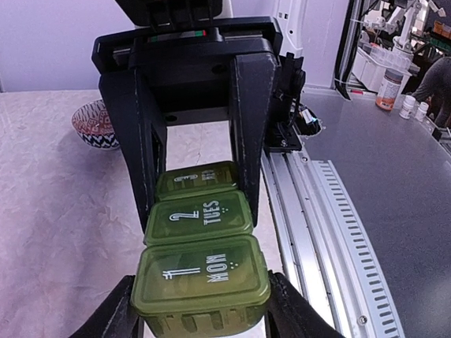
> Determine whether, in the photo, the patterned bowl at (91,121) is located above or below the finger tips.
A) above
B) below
A)
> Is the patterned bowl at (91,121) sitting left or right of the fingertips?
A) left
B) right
A)
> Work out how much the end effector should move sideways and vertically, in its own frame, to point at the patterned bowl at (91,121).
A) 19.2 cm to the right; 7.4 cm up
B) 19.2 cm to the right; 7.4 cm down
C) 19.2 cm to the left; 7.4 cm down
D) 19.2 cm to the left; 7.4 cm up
C)
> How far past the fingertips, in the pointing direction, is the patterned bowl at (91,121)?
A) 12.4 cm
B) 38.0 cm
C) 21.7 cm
B)
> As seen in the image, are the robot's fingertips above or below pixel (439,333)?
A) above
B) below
A)
